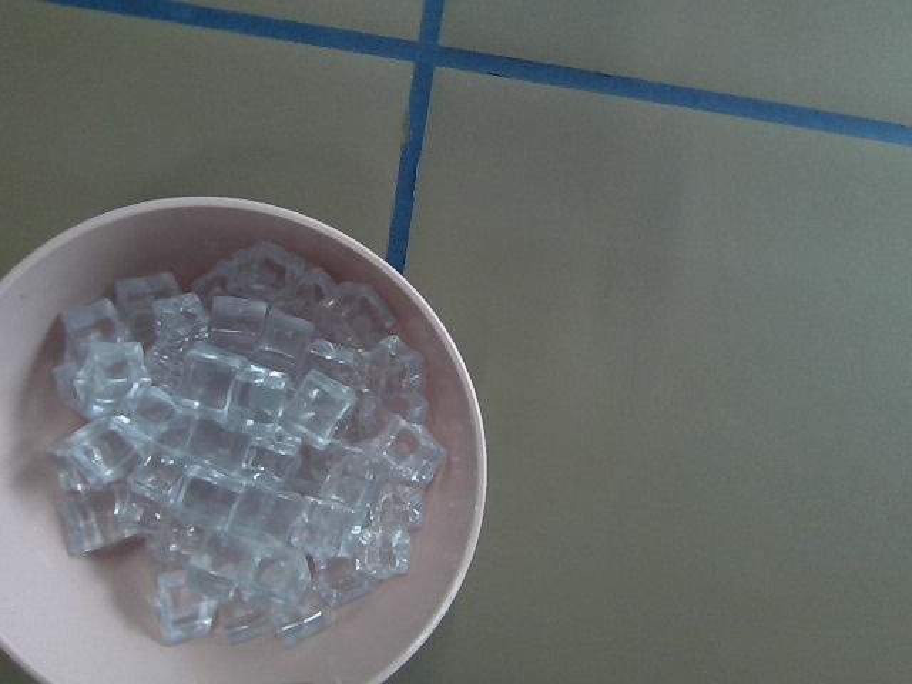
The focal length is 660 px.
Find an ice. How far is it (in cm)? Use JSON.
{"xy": [185, 613], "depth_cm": 28.8}
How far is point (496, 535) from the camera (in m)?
0.344
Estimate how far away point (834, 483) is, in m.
0.351
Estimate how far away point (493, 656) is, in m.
0.348
